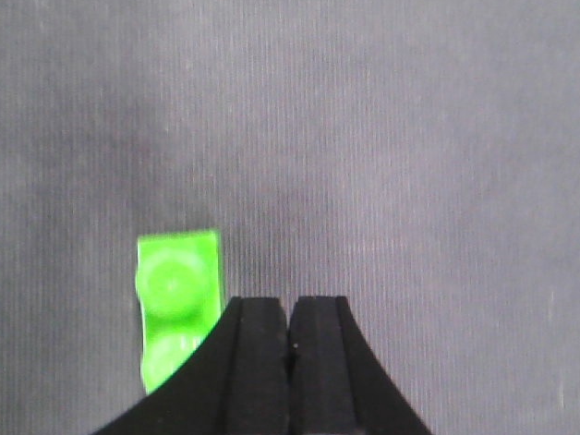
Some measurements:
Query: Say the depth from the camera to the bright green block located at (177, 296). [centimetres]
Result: 16.7 cm
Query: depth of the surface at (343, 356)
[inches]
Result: 3.3 in
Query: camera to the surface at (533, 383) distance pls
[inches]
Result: 9.3 in
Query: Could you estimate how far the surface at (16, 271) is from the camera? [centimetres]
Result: 21.2 cm
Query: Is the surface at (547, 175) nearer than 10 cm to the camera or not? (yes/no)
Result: no
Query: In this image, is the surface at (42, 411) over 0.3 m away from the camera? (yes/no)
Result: no
